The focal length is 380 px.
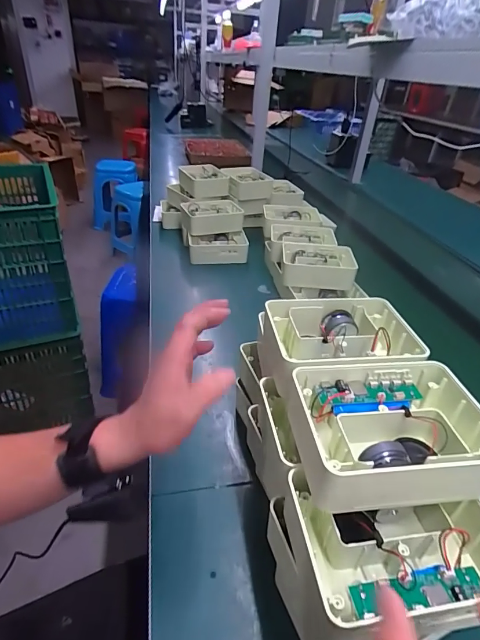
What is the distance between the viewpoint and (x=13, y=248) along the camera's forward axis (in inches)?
38.38

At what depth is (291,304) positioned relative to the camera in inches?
16.28

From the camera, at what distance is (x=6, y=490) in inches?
13.55

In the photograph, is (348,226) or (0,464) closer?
(0,464)

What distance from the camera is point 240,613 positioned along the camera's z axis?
1.108ft

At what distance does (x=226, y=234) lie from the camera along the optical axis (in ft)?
3.083

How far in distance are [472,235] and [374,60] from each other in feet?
3.485

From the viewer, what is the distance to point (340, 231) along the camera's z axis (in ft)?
4.109

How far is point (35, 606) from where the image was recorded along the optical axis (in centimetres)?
48.7

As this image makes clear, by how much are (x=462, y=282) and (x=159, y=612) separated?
140.2 cm

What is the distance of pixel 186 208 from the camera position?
0.958 metres

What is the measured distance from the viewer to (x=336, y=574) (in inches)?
11.09

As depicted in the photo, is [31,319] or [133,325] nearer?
[31,319]

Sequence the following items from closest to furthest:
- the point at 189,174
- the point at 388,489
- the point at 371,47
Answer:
the point at 388,489 < the point at 371,47 < the point at 189,174

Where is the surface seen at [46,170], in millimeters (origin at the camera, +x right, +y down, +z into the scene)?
(-655, -508, 1281)

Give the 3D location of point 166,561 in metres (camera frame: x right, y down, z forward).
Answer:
(-0.072, 0.237, 0.371)

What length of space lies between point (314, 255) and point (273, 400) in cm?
47.5

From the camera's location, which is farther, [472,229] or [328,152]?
[328,152]

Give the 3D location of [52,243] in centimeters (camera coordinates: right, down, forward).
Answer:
(-50.0, -20.5, 100.9)

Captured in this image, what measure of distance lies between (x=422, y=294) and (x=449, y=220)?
3.110ft

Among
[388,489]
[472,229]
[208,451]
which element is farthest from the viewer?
[472,229]

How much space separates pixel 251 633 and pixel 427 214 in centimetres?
175.1

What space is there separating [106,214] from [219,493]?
8.626 ft
